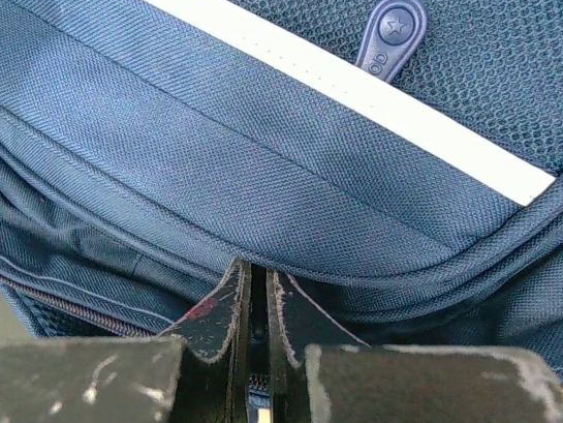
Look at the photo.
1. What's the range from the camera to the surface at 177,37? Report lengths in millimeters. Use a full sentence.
The distance between the lens and the surface at 177,37 is 117 mm.
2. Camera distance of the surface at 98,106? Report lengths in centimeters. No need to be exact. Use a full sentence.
The estimated depth of the surface at 98,106 from the camera is 13 cm.
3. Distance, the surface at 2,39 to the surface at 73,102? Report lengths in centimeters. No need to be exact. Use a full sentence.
The vector from the surface at 2,39 to the surface at 73,102 has a length of 3 cm.
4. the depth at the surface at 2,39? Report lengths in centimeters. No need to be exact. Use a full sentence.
Relative to the camera, the surface at 2,39 sits at a depth of 13 cm.
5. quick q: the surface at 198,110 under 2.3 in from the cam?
no
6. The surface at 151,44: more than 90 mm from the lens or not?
yes
